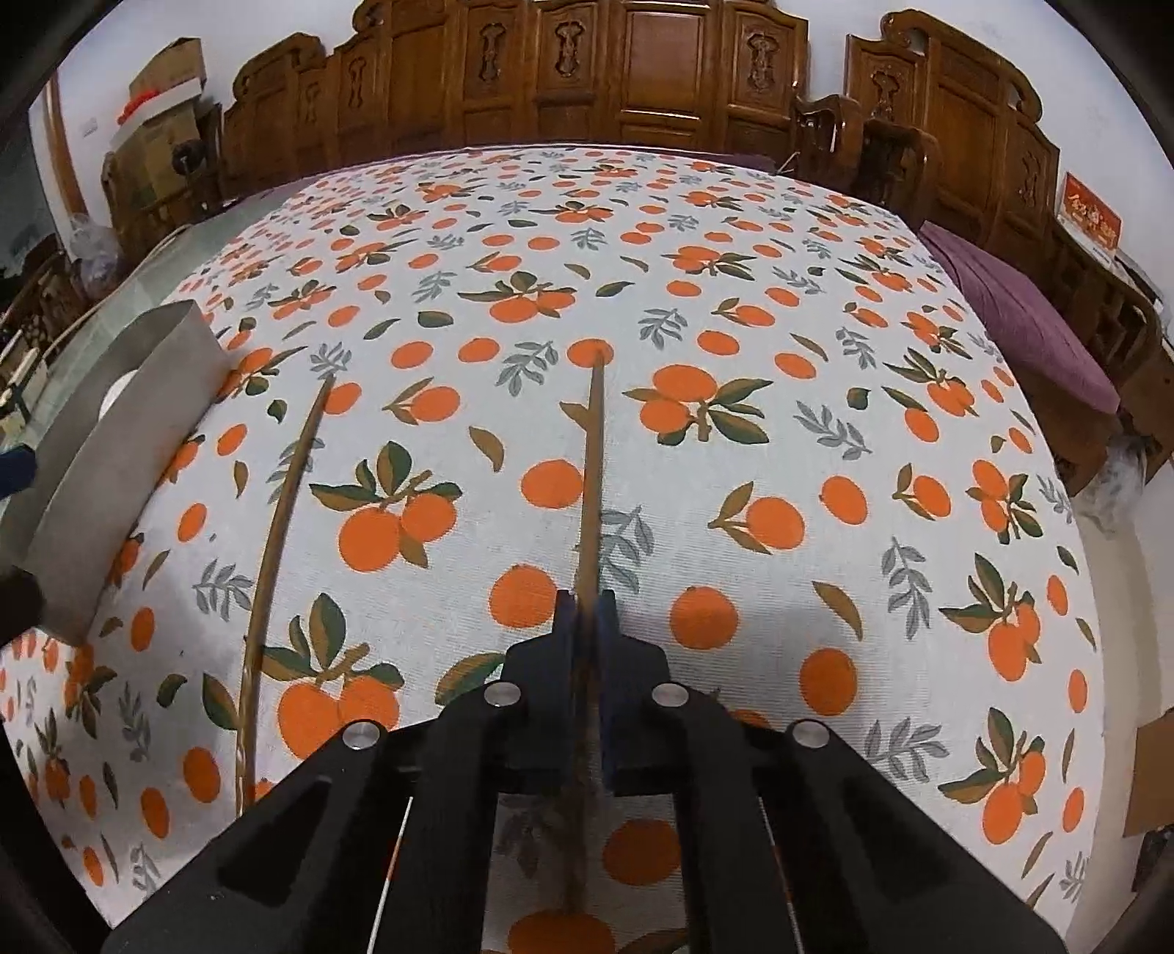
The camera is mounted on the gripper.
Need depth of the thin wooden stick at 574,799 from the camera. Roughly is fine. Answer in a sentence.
The distance between the lens and the thin wooden stick at 574,799 is 99 mm.
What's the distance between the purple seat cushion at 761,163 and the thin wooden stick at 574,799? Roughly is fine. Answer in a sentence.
The purple seat cushion at 761,163 and the thin wooden stick at 574,799 sit about 1157 mm from each other.
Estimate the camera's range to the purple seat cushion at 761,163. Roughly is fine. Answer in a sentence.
The scene depth at the purple seat cushion at 761,163 is 774 mm.
